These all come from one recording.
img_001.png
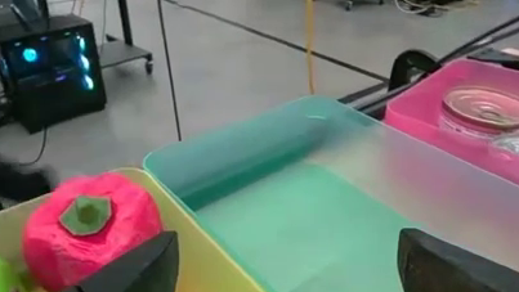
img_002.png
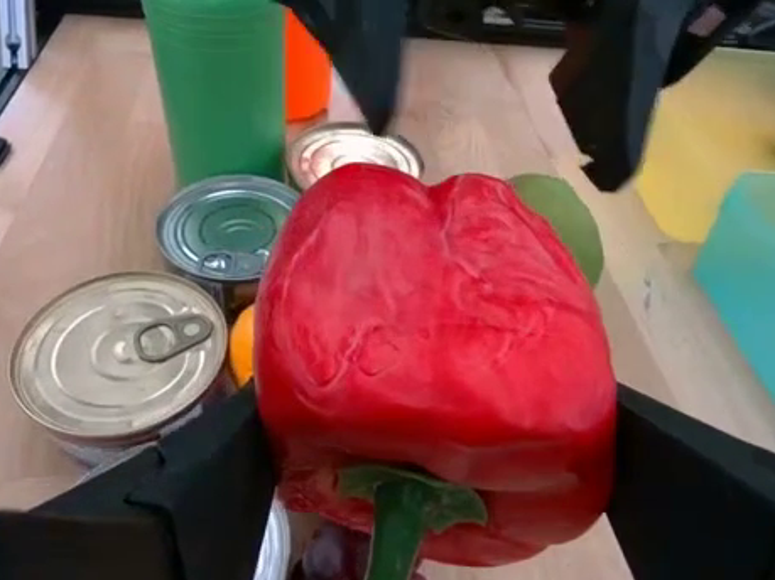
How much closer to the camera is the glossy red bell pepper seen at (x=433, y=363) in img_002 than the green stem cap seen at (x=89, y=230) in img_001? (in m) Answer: 0.138 m
